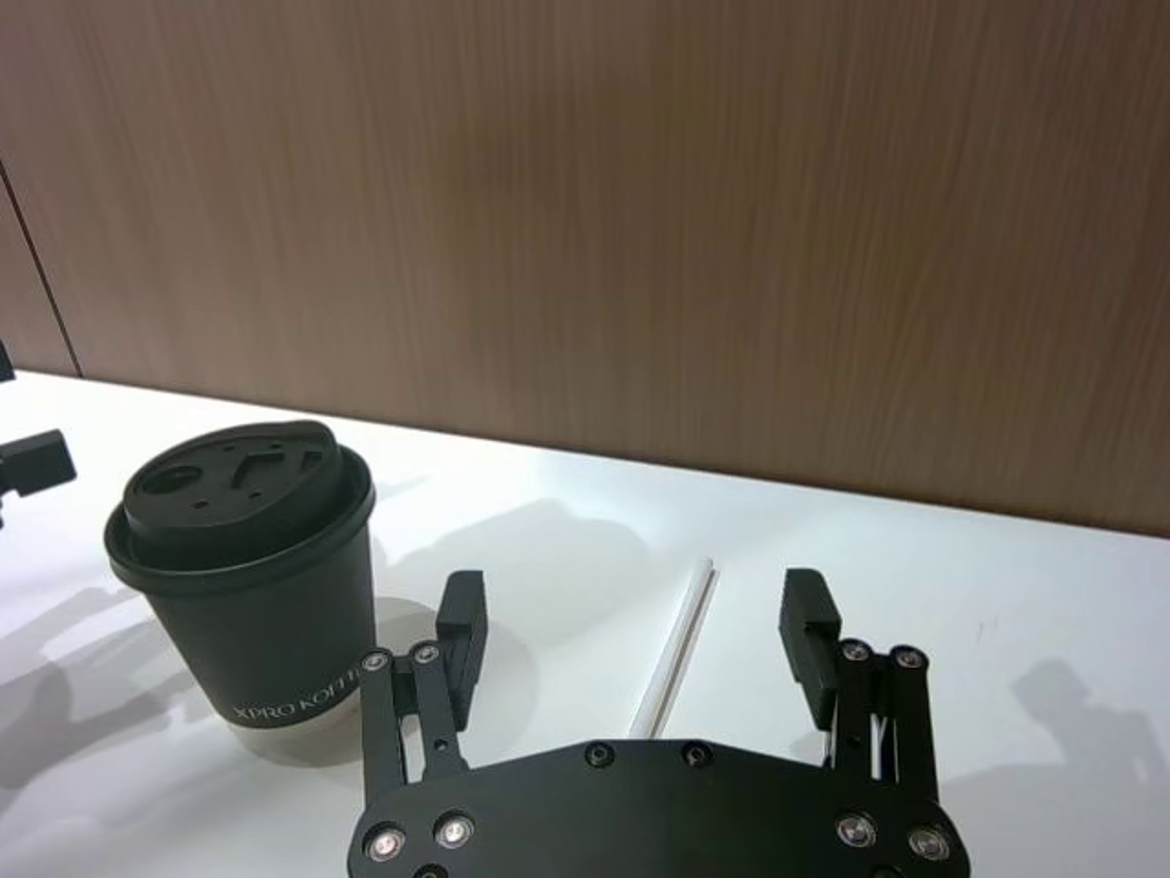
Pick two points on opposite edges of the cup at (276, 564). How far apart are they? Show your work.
Physical size ≈ 8.5 cm
Endpoints: (172, 642), (375, 492)
Size in the image = √((375 − 172)² + (642 − 492)²) = 252 px
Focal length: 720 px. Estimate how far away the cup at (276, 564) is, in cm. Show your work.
Depth = focal length × physical size / size in the image = 720 × 8.5 / 252 = 24.3 cm
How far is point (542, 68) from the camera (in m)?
0.370
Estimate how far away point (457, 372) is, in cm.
47.8
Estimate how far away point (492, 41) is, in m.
0.371
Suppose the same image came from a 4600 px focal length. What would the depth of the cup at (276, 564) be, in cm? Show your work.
Depth = focal length × physical size / size in the image = 4600 × 8.5 / 252 = 155.2 cm
